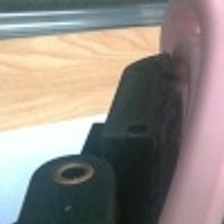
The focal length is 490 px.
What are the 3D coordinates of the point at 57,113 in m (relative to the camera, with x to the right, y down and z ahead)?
(-0.036, 0.000, 0.347)

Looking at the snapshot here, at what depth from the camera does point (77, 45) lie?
0.394 metres

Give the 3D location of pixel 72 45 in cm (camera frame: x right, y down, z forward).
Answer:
(-3.0, -5.3, 39.4)

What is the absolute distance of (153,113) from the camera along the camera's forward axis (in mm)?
85

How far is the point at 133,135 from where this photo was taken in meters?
0.080

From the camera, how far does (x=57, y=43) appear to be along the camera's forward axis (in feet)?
1.291

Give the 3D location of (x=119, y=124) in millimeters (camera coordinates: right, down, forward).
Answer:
(2, 2, 83)

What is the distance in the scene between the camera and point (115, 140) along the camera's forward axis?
80 millimetres

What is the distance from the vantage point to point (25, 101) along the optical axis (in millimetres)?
348

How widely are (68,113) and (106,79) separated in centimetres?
4.6

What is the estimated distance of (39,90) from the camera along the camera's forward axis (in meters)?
0.357

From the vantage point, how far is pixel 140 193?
8.0cm

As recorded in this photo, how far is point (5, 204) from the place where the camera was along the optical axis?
0.923ft
